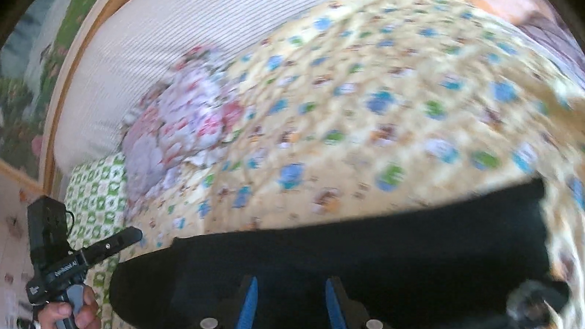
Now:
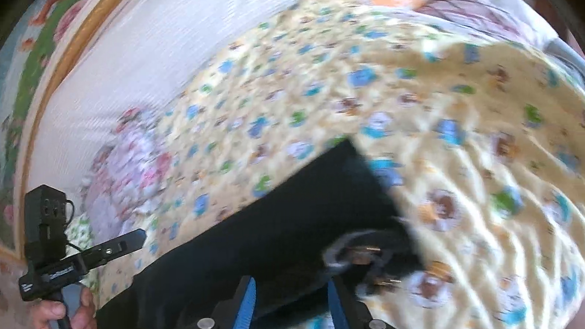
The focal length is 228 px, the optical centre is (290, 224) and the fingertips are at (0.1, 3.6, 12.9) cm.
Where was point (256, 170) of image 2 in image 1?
[380, 155]
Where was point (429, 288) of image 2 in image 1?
out of view
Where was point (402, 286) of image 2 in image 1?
out of view
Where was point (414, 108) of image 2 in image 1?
[555, 153]
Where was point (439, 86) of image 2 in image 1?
[571, 138]
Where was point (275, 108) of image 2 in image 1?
[403, 87]
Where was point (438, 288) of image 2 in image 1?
out of view
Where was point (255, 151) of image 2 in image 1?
[379, 131]
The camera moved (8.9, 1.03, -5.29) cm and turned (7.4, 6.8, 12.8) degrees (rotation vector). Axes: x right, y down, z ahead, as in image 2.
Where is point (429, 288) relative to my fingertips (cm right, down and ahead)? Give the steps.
In image 1: out of view, so can't triangulate
Depth ≈ 12.6 cm
Right of the camera ≈ 9.2 cm
Down from the camera ≈ 4.3 cm
Offset = (right, down, depth) - fingertips = (9.2, 4.3, 12.6) - (0.1, 3.6, 12.9) = (9.1, 0.7, -0.3) cm
Between the fingers? no
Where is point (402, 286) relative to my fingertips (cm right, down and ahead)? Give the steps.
In image 1: out of view, so can't triangulate
Depth ≈ 13.6 cm
Right of the camera ≈ 7.5 cm
Down from the camera ≈ 4.2 cm
Offset = (right, down, depth) - fingertips = (7.5, 4.2, 13.6) - (0.1, 3.6, 12.9) = (7.4, 0.6, 0.7) cm
Between the fingers? no
